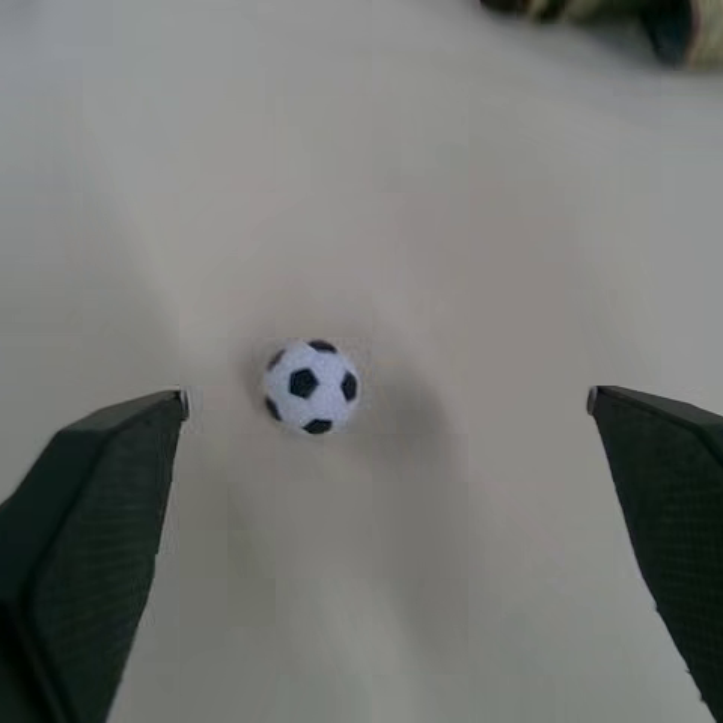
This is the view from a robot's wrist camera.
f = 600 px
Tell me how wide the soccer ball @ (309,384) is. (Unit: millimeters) 23 millimeters
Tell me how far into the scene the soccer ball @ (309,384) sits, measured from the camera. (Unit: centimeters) 13.6 centimeters
